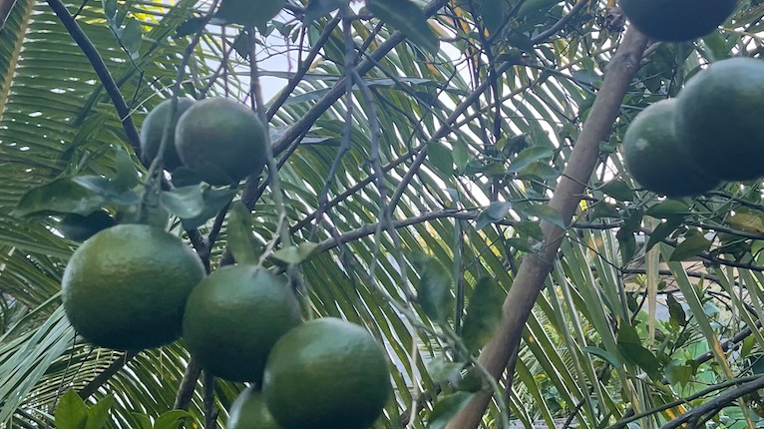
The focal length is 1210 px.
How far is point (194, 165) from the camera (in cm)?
71.4
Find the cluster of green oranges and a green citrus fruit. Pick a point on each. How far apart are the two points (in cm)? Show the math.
Cluster of green oranges: pixel (228, 310), depth ≈ 62.4 cm
Green citrus fruit: pixel (129, 287), depth ≈ 63.7 cm
Gap across the image ≈ 5.6 cm
Depth gap = 63.7 − 62.4 = 1.3 cm
Distance = √(gap across the image² + depth gap²) = √(5.6² + 1.3²) = 5.7 cm
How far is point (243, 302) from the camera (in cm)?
62.6
